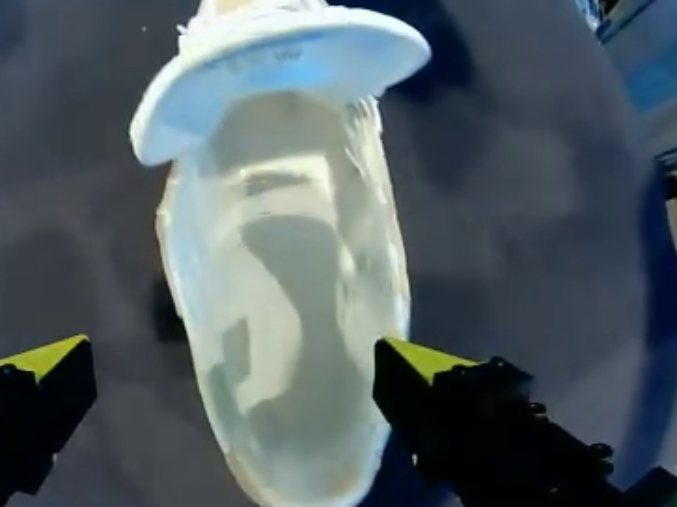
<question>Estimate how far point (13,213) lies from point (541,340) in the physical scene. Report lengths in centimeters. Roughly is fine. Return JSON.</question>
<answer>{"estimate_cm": 39}</answer>
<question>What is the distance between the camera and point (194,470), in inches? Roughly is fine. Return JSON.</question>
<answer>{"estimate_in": 9}</answer>
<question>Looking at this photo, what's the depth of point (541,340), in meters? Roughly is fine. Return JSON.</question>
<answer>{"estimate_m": 0.26}</answer>
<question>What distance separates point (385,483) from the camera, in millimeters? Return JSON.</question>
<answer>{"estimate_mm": 237}</answer>
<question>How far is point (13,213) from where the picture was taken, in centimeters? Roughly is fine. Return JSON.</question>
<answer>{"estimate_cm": 21}</answer>
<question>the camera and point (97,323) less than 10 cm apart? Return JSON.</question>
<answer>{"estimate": false}</answer>
